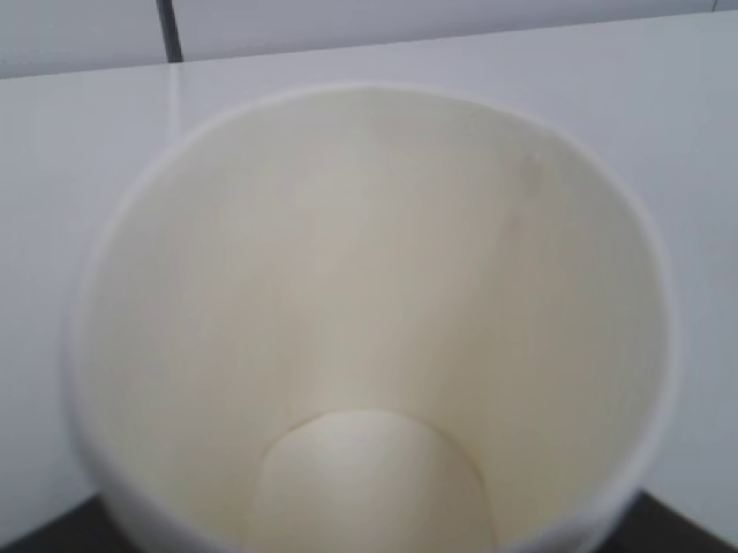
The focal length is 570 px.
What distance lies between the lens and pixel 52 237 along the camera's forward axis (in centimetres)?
19.1

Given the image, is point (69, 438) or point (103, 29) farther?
point (103, 29)

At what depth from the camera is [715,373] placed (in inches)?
5.99

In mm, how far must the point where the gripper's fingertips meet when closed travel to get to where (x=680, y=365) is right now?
88

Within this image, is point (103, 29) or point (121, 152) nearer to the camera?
point (121, 152)

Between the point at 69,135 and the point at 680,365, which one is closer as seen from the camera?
the point at 680,365

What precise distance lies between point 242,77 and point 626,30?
24.9cm

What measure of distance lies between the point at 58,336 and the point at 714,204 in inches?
8.93

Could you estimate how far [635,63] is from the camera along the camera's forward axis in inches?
12.82

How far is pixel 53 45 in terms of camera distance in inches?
11.78

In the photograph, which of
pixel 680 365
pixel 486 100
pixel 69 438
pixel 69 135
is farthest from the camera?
pixel 486 100

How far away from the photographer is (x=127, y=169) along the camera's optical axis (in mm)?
225

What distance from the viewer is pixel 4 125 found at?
251 millimetres

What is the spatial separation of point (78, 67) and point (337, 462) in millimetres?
272

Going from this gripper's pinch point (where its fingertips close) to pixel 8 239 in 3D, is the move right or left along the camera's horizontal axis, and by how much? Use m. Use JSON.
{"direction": "left", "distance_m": 0.122}

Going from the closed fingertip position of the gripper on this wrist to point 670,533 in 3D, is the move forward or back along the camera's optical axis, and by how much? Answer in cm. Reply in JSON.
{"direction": "back", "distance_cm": 3.9}

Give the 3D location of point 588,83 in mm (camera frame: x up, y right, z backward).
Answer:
(92, 116, -302)

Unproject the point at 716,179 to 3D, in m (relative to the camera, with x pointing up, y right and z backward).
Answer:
(0.032, 0.139, -0.230)

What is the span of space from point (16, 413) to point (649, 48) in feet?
1.200

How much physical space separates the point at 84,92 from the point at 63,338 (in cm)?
17.0

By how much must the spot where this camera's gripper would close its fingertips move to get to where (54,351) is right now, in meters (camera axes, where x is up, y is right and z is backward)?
(0.007, -0.086, -0.032)

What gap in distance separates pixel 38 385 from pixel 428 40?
0.289 meters

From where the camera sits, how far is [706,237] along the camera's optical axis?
0.199 meters

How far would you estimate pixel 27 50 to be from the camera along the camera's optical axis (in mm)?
297

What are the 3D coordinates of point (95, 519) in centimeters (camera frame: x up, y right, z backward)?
(-3.8, -4.0, -8.4)

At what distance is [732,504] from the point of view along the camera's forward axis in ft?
0.251

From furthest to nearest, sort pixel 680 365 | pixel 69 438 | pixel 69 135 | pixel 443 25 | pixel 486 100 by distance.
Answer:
1. pixel 443 25
2. pixel 486 100
3. pixel 69 135
4. pixel 680 365
5. pixel 69 438
